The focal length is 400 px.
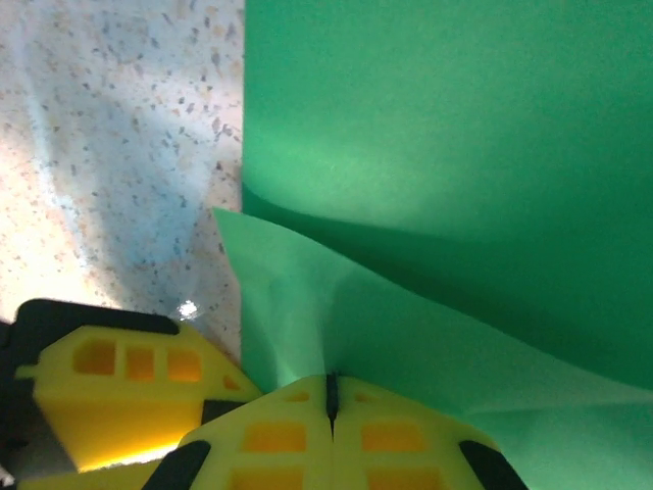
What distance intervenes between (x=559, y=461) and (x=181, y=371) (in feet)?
0.317

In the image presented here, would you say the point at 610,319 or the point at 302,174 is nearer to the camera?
the point at 610,319

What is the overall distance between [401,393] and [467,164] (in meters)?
0.050

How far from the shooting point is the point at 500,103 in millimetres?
59

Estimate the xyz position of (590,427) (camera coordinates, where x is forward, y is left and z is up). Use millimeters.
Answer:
(69, -45, -31)

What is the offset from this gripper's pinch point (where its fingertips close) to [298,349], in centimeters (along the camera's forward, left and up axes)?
(0.8, 0.9, 0.9)

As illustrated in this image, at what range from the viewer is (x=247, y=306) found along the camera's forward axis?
11.0 centimetres

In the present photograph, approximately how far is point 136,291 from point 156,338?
41mm

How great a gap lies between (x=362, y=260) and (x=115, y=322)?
0.072 m

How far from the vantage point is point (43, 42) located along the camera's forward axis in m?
0.121

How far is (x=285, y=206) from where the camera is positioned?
90 millimetres

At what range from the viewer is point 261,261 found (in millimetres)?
98

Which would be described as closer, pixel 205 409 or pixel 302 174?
pixel 302 174

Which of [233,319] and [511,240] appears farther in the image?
[233,319]

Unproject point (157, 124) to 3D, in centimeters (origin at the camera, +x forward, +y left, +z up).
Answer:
(10.5, 4.5, 3.3)

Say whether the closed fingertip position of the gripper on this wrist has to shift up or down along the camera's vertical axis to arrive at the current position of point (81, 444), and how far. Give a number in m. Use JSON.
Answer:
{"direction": "down", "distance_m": 0.019}

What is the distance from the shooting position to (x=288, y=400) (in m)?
0.077

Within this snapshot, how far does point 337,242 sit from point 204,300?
0.057m

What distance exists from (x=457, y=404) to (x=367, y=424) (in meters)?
0.022

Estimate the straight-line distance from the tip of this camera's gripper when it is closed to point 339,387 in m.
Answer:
0.012

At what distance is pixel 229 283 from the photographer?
11.2 cm

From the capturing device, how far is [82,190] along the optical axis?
0.464 ft

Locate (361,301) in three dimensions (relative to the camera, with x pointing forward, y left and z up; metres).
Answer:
(0.085, -0.007, -0.011)

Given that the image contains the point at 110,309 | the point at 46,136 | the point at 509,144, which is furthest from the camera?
the point at 46,136

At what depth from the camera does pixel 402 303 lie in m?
0.080

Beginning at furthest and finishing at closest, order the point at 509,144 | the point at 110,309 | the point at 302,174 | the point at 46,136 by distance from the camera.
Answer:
the point at 46,136 > the point at 110,309 > the point at 302,174 > the point at 509,144

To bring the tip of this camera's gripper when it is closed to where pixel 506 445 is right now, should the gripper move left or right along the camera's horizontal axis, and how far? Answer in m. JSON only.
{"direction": "right", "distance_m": 0.034}
